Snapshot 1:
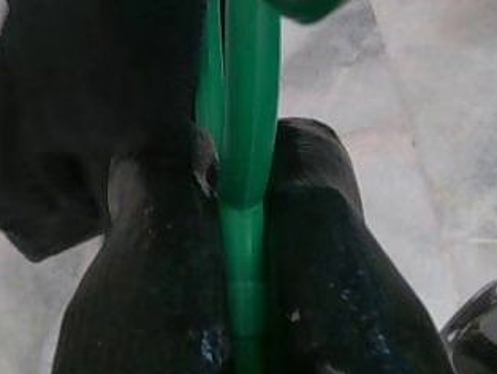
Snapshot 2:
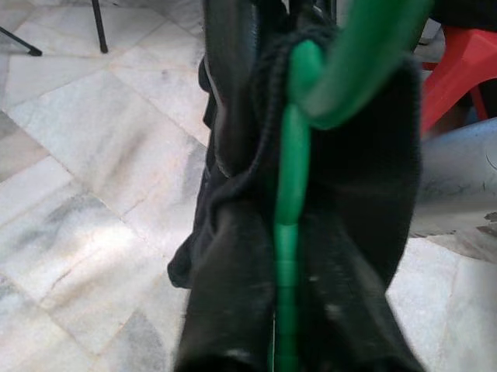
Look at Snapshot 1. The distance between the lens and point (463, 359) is 43.2 cm.
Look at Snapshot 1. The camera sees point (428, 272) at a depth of 86.6 cm.
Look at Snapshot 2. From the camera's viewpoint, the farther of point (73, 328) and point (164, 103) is point (164, 103).
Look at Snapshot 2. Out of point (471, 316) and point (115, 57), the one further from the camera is point (115, 57).
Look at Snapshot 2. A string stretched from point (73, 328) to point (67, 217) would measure 28.0 cm.
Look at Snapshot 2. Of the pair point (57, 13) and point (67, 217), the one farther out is point (57, 13).
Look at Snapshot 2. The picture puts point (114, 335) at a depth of 72.5 cm.
